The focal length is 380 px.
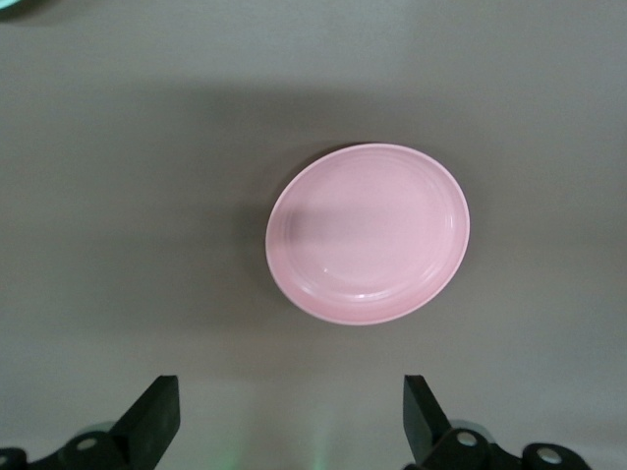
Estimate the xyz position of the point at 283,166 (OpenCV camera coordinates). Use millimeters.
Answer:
(-27, -63, 351)

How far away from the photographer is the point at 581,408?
1.804 feet

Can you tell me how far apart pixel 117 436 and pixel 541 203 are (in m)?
0.41

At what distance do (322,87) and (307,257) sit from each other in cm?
16.5

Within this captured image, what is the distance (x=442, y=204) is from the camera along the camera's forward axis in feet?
1.20

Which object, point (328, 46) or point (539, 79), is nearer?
point (328, 46)

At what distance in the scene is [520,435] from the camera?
570mm

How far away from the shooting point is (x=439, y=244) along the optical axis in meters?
0.39

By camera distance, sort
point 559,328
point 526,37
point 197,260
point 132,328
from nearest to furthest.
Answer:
point 526,37
point 197,260
point 132,328
point 559,328

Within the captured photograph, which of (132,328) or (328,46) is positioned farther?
(132,328)

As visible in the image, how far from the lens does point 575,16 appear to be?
1.015 ft

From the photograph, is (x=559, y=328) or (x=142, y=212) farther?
(x=559, y=328)

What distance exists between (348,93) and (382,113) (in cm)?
3.5

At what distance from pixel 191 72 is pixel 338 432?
48.7 centimetres

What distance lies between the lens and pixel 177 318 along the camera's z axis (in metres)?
0.42

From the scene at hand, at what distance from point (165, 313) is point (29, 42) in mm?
268

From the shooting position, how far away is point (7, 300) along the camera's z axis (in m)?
0.39

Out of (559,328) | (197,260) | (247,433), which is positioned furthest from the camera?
(247,433)

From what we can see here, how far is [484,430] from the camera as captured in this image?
0.56 m

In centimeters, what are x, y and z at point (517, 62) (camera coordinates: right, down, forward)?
(17.4, -14.7, 32.2)

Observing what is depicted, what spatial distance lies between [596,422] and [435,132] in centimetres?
54.2

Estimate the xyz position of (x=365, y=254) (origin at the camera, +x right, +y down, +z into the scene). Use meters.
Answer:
(0.054, 0.020, 0.399)

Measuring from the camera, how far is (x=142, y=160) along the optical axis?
337 millimetres
